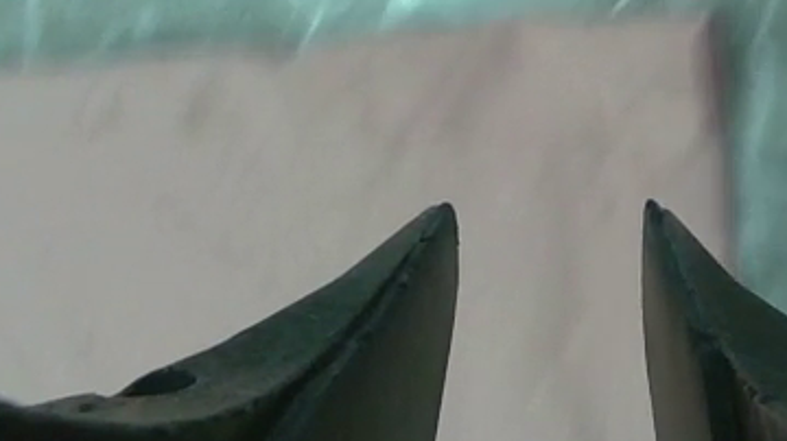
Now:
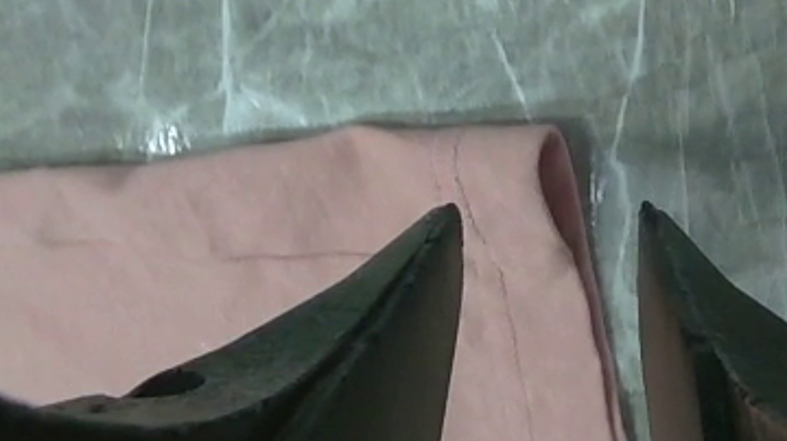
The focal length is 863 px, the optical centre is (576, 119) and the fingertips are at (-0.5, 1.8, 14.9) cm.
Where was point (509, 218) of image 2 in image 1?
[659, 97]
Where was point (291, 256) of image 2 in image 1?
[439, 135]
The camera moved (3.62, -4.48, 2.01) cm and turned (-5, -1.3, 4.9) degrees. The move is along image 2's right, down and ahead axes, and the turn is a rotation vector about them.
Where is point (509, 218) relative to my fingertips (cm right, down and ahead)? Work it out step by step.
In image 1: (659, 97)
Lens distortion: small
With the camera's turn undone = (659, 97) rotated by (5, 1.3, -4.9) degrees = (674, 13)
Shift in y = 13 - 218 = -205 px
Pixels from centre = 13 - 119 = -106 px
Depth = (focal length * move down - pixels from centre * move ahead) / shift = (863 * (-4.48) - (-106) * 2.01) / (-205) = (-3866.24 - (-213.06)) / (-205) = -3653.18 / (-205) = 17.8 cm
Right of the camera = (x - centre x) * depth / focal length = (509 - 576) * 17.8 / 863 = -1.4 cm
Down from the camera = (y - centre y) * depth / focal length = (218 - 119) * 17.8 / 863 = 2.0 cm
Offset = (right, down, depth) - fingertips = (-1.4, 2.0, 17.8) - (-0.5, 1.8, 14.9) = (-0.9, 0.2, 2.9) cm
Would closing now pinch that exact spot? no
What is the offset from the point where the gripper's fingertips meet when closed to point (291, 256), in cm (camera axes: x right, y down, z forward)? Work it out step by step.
In image 1: (439, 135)
Lens distortion: small
With the camera's turn undone = (439, 135) rotated by (5, 1.3, -4.9) degrees = (457, 71)
Shift in y = 71 - 256 = -185 px
Pixels from centre = 71 - 119 = -48 px
Depth = (focal length * move down - pixels from centre * move ahead) / shift = (863 * (-4.48) - (-48) * 2.01) / (-185) = (-3866.24 - (-96.48)) / (-185) = -3769.76 / (-185) = 20.4 cm
Right of the camera = (x - centre x) * depth / focal length = (291 - 576) * 20.4 / 863 = -6.7 cm
Down from the camera = (y - centre y) * depth / focal length = (256 - 119) * 20.4 / 863 = 3.2 cm
Offset = (right, down, depth) - fingertips = (-6.7, 3.2, 20.4) - (-0.5, 1.8, 14.9) = (-6.2, 1.4, 5.5) cm
Would closing now pinch that exact spot? no
